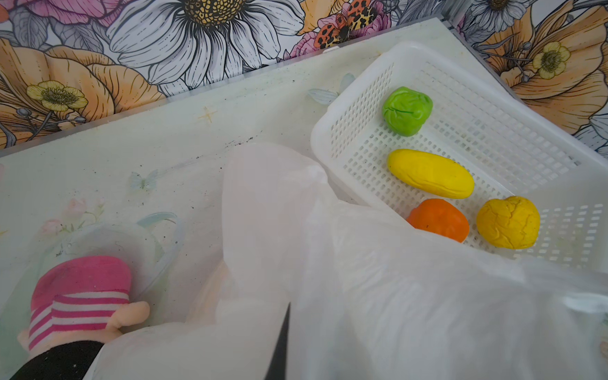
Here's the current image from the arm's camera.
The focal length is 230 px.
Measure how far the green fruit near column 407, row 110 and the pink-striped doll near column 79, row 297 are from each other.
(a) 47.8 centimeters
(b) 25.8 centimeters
a
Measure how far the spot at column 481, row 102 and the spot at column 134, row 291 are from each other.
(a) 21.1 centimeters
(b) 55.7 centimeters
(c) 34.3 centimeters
b
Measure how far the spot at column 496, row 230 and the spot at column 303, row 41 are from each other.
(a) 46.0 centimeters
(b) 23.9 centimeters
a
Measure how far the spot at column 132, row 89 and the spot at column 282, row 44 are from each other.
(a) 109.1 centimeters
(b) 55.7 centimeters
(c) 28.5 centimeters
c
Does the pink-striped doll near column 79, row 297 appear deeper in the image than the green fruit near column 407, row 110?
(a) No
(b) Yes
a
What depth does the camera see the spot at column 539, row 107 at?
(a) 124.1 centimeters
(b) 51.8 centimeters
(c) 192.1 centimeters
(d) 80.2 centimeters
b
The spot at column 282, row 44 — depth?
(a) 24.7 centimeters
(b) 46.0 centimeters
b
